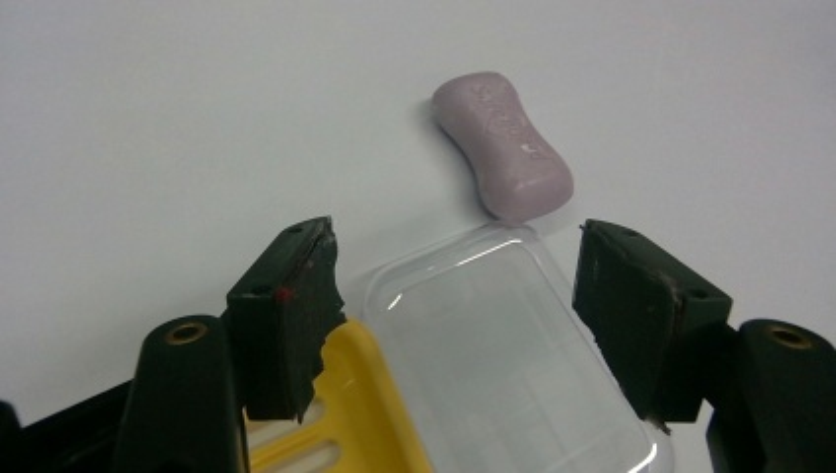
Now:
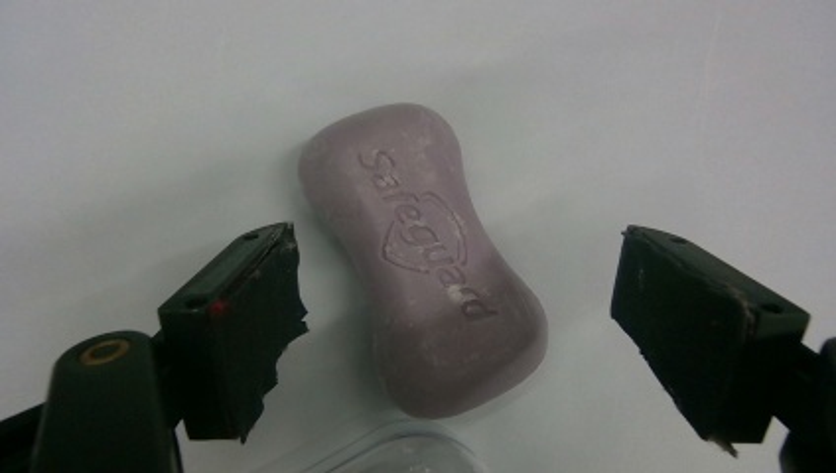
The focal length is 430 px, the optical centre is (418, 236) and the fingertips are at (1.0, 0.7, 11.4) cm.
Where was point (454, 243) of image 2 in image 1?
[522, 127]
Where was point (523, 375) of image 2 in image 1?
[563, 198]
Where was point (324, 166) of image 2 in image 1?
[451, 93]
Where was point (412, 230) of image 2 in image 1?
[501, 121]
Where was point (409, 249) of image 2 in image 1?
[499, 129]
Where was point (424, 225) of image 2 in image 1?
[507, 119]
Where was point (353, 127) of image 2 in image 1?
[466, 77]
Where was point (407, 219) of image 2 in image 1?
[497, 116]
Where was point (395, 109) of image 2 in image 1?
[486, 72]
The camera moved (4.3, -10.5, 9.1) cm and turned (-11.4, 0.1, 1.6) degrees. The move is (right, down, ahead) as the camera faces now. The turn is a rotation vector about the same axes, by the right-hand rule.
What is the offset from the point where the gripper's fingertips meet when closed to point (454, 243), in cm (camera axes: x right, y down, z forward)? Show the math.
Same point in image 1: (522, 127)
Lens distortion: small
Without the rotation = (522, 127) rotated by (11.4, -0.1, -1.6) degrees = (524, 27)
Parallax in y = 27 - 243 = -216 px
Pixels from centre = 27 - 236 = -209 px
Depth = (focal length * move down - pixels from centre * move ahead) / parallax = (430 * (-10.5) - (-209) * 9.1) / (-216) = (-4515 - (-1901.9)) / (-216) = -2613.1 / (-216) = 12.1 cm
Right of the camera = (x - centre x) * depth / focal length = (454 - 418) * 12.1 / 430 = 1.0 cm
Down from the camera = (y - centre y) * depth / focal length = (243 - 236) * 12.1 / 430 = 0.2 cm
From the fingertips = (right, down, depth) - fingertips = (1.0, 0.2, 12.1) - (1.0, 0.7, 11.4) = (0.0, -0.5, 0.7) cm
Would closing now pinch that exact spot? maybe
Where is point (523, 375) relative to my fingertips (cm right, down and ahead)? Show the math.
Same point in image 1: (563, 198)
Lens distortion: small
Without the rotation = (563, 198) rotated by (11.4, -0.1, -1.6) degrees = (565, 105)
Parallax in y = 105 - 375 = -270 px
Pixels from centre = 105 - 236 = -131 px
Depth = (focal length * move down - pixels from centre * move ahead) / parallax = (430 * (-10.5) - (-131) * 9.1) / (-270) = (-4515 - (-1192.1)) / (-270) = -3322.9 / (-270) = 12.3 cm
Right of the camera = (x - centre x) * depth / focal length = (523 - 418) * 12.3 / 430 = 3.0 cm
Down from the camera = (y - centre y) * depth / focal length = (375 - 236) * 12.3 / 430 = 4.0 cm
From the fingertips = (right, down, depth) - fingertips = (3.0, 4.0, 12.3) - (1.0, 0.7, 11.4) = (2.0, 3.3, 0.9) cm
Would closing now pinch that exact spot? no
